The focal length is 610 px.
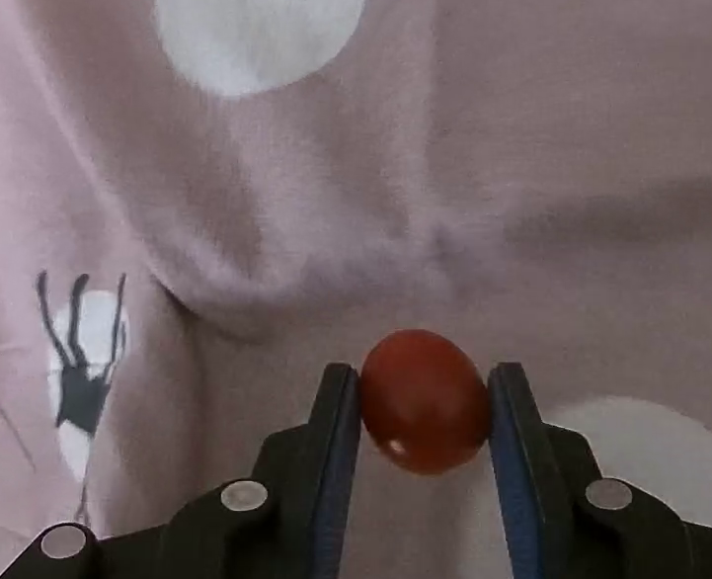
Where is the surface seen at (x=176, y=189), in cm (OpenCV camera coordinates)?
(-5.2, -2.8, 16.9)

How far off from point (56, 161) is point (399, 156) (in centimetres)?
13.0

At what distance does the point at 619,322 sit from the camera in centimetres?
14.2

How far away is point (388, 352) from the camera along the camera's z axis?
12.1 cm

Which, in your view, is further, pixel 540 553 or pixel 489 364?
pixel 489 364

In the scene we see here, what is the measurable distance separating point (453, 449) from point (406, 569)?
52mm

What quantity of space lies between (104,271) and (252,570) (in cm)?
15.6

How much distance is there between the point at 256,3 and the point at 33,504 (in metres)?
0.21

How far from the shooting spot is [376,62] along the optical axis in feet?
0.52

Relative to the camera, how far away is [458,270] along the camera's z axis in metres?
0.15

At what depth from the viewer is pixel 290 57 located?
166 millimetres

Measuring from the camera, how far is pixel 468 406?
0.12m

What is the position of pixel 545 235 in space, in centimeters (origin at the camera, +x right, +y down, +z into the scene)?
(4.5, -1.3, 14.1)

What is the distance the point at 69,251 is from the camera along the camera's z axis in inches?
8.19

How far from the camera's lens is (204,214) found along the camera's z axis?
0.555ft

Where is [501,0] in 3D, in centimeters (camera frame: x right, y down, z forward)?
(4.0, -8.0, 15.3)

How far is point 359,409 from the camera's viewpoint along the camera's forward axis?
0.394 feet

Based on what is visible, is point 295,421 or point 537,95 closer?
point 537,95

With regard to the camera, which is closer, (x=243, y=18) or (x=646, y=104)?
(x=646, y=104)

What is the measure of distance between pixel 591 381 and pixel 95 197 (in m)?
0.17

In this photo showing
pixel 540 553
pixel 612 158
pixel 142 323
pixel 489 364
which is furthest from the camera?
pixel 142 323

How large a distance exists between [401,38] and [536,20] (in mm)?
38

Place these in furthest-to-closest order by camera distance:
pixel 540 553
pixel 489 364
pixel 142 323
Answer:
pixel 142 323
pixel 489 364
pixel 540 553
